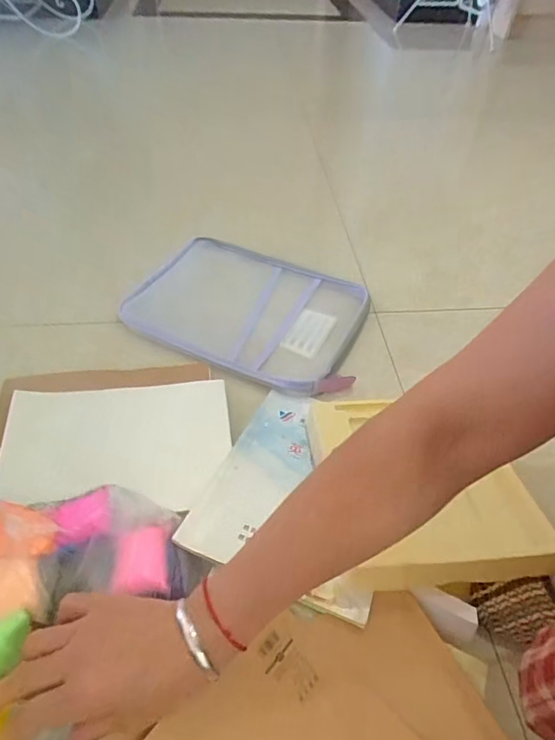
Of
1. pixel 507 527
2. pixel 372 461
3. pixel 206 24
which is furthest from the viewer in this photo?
pixel 206 24

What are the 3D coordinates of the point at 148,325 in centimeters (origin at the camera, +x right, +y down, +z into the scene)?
(-19.1, -6.6, 69.2)

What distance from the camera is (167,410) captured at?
0.591 meters

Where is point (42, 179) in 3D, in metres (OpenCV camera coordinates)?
(-0.947, -0.766, 1.884)

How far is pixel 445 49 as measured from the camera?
1.982m

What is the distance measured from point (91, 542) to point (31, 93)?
5.842 ft

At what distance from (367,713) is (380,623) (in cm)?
6.4

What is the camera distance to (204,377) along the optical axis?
613 mm

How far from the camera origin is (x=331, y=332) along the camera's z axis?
0.709 m

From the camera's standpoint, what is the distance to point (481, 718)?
1.176 ft

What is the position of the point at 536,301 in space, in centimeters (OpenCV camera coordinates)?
(13.6, -3.6, 24.6)

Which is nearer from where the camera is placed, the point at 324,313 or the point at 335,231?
the point at 324,313

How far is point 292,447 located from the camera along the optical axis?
1.799ft

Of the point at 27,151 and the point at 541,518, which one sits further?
the point at 27,151

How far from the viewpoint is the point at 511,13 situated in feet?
6.244

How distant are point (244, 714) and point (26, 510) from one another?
23.6cm

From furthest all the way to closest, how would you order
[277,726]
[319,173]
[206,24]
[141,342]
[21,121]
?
[206,24] > [21,121] > [319,173] > [141,342] > [277,726]

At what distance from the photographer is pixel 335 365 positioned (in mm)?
661

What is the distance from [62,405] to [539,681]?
1.735ft

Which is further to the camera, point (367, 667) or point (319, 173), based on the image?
point (319, 173)

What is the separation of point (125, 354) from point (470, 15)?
2.262m

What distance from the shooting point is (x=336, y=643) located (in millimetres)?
385

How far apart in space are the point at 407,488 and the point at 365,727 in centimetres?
20.1
